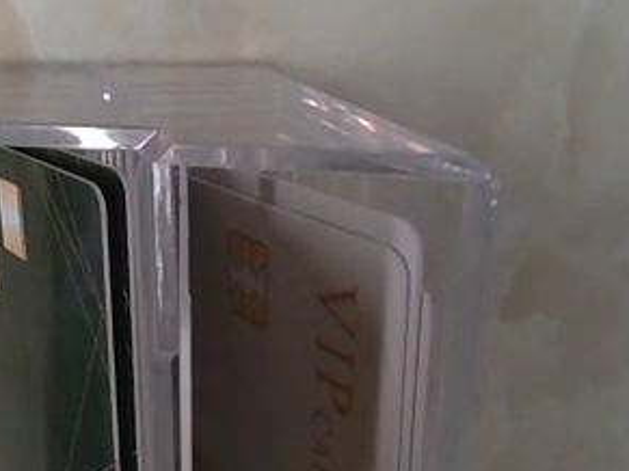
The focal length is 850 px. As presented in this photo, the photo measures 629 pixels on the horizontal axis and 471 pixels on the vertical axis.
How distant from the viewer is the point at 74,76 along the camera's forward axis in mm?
136

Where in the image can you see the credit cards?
[46, 381]

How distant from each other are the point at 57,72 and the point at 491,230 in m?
0.077

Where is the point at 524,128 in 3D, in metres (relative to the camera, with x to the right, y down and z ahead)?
(0.033, -0.017, 0.145)

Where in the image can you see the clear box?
[186, 119]

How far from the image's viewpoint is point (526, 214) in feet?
0.489

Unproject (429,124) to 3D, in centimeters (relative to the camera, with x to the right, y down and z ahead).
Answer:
(1.8, -1.8, 14.4)

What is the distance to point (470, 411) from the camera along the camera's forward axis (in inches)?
6.18

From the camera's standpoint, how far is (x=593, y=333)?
0.156 m

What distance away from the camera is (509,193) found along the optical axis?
0.148 meters

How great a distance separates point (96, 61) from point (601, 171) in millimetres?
85

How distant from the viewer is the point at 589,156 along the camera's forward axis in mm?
146

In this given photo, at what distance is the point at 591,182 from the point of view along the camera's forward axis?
0.485ft

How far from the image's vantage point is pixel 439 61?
14.1 cm

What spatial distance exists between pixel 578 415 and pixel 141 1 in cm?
10.6

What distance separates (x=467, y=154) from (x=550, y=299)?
0.030 m
